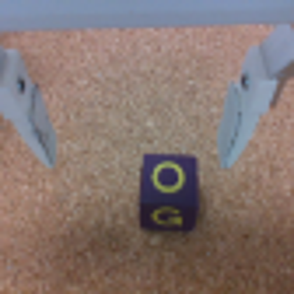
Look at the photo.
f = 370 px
the block at (x=166, y=194) width = 3.3 centimeters
the block at (x=166, y=194) observed depth = 21.6 centimeters
